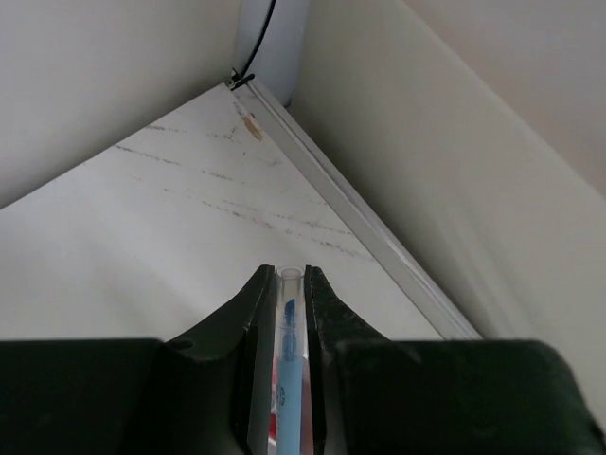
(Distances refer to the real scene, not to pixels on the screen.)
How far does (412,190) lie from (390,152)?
0.047 metres

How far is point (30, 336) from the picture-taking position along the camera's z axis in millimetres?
280

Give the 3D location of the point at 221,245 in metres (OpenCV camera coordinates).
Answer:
(-0.079, 0.011, 0.347)

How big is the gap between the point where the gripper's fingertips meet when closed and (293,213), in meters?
0.234

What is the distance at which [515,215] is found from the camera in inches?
12.14

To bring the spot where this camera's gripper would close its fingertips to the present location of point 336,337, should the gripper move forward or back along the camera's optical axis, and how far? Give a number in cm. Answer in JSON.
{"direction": "back", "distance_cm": 7.3}

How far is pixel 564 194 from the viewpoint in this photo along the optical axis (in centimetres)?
26.8

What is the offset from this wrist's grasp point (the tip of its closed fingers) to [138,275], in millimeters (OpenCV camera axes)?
(-137, 20, 167)

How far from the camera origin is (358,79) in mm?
380

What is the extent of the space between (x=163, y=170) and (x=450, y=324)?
348mm

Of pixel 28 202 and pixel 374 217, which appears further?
pixel 374 217

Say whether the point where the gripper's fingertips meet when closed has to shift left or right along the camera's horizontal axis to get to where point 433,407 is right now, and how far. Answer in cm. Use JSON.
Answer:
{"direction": "right", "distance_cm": 1.6}

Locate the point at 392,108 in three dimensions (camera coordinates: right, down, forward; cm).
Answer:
(8.5, -12.1, 36.1)

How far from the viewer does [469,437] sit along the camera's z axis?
0.029 meters

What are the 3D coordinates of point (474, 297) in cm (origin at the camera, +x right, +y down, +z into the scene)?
(18.6, 7.1, 40.6)

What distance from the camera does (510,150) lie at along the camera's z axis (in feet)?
0.936

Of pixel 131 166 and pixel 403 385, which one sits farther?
pixel 131 166

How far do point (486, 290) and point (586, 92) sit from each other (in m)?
0.215

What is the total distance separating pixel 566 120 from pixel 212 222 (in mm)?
291

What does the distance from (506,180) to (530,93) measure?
70mm

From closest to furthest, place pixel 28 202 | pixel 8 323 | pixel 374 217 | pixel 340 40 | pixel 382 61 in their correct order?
pixel 8 323, pixel 28 202, pixel 382 61, pixel 340 40, pixel 374 217

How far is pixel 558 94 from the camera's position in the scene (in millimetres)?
243

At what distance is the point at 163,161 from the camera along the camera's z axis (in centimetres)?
34.8

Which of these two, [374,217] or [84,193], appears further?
[374,217]

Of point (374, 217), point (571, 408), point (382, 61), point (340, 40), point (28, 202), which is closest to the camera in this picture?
point (571, 408)

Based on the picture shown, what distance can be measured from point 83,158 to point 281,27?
36.1 centimetres

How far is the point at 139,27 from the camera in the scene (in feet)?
0.906
